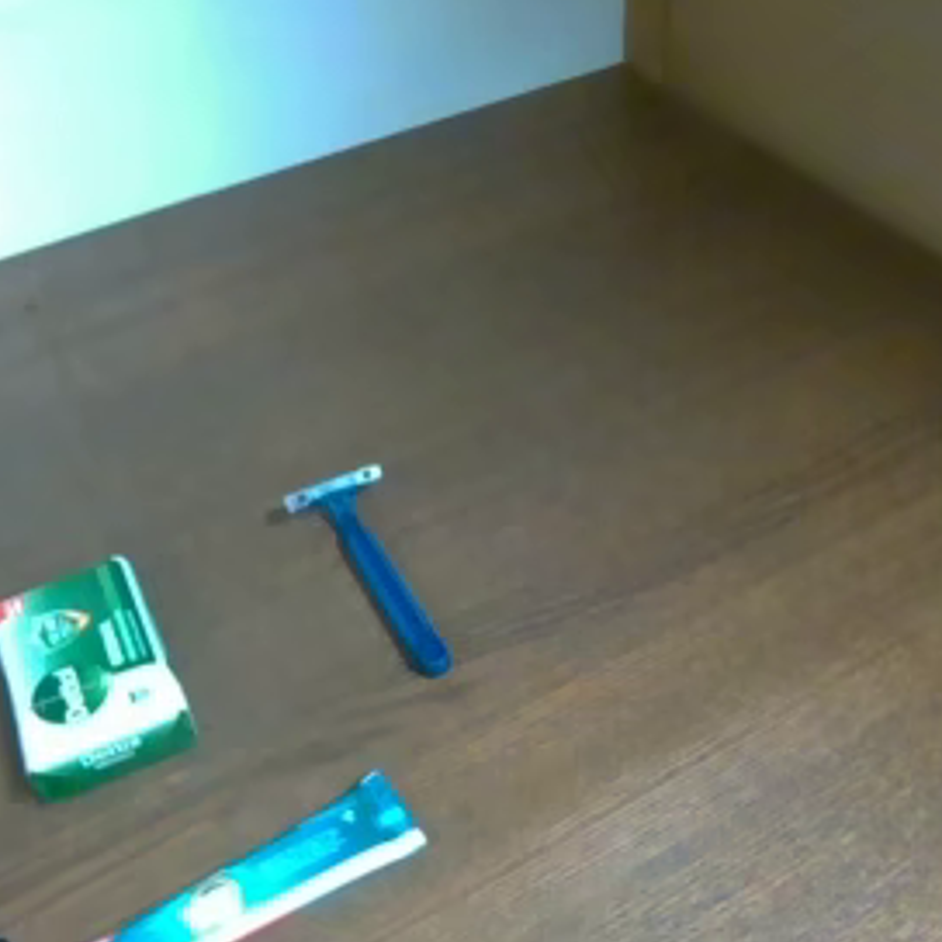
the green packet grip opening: 6 cm.
